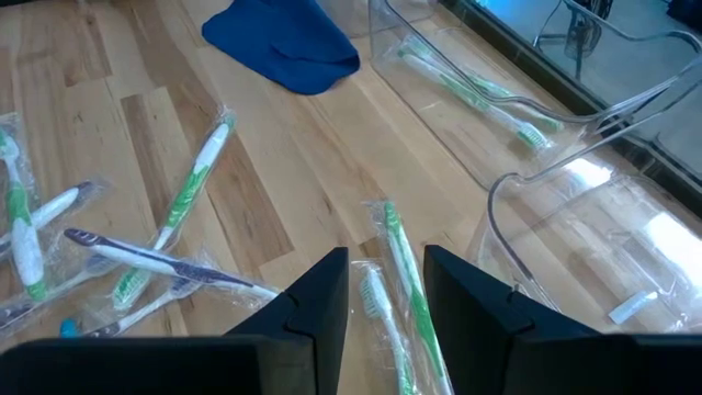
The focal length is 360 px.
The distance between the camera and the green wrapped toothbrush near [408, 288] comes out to 25.0 centimetres.
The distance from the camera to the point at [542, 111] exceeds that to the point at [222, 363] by 32.4 centimetres.
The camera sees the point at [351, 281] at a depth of 25.8 centimetres.
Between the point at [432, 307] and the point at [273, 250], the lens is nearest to the point at [432, 307].
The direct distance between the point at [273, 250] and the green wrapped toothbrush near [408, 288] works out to 10.3 centimetres.
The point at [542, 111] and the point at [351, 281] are 26.2 centimetres apart.
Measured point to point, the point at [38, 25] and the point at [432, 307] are 54.2 centimetres apart.
